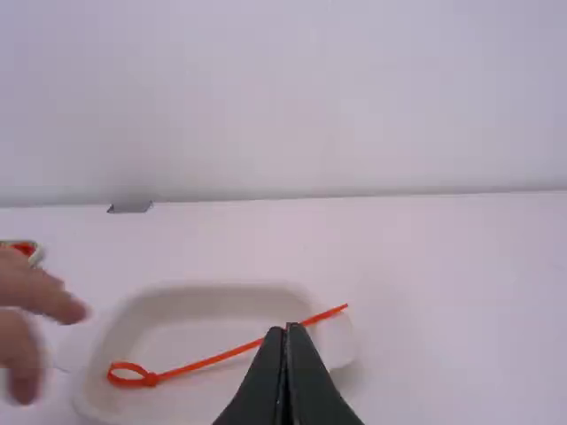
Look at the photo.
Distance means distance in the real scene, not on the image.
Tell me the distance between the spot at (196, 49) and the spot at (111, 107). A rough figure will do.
160 millimeters
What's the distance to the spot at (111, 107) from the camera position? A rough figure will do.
524 millimeters
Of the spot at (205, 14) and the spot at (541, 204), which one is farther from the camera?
the spot at (541, 204)
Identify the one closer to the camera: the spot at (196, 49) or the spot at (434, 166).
the spot at (196, 49)
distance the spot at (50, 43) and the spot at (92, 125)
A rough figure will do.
118 millimeters
